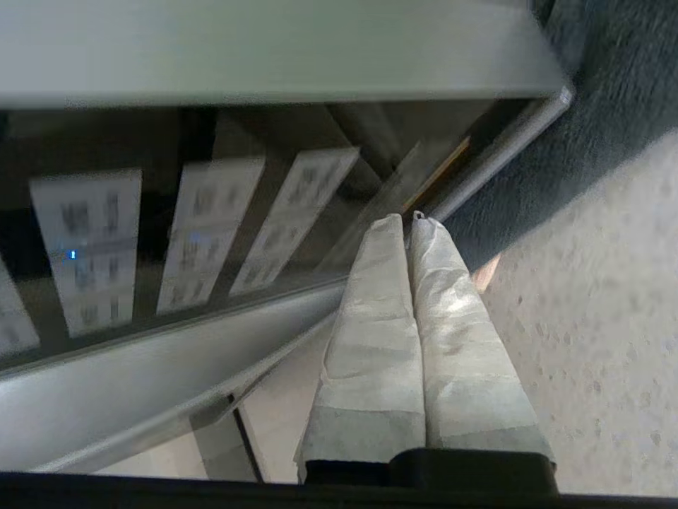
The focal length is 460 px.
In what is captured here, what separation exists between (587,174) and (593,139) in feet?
0.04

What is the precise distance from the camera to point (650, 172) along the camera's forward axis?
0.382 ft

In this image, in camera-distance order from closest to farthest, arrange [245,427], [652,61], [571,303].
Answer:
[652,61]
[571,303]
[245,427]

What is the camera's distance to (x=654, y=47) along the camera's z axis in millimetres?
105

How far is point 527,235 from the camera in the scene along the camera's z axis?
0.501 ft

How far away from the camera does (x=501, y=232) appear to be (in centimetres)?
15.9

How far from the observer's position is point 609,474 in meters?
0.15

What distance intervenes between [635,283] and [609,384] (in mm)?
36

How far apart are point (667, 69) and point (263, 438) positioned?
413mm

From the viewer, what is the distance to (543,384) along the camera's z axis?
16.1cm

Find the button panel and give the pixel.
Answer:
[203,227]

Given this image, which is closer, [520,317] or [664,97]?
[664,97]

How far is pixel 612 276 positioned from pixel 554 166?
37mm

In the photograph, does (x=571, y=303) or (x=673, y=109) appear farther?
(x=571, y=303)

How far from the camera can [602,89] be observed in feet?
0.39

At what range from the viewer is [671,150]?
0.11 metres

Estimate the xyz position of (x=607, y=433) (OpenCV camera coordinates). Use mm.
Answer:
(88, 59, 144)

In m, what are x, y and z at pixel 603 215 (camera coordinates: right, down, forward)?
(0.078, -0.012, 0.130)

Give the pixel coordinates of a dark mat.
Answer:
[612, 107]
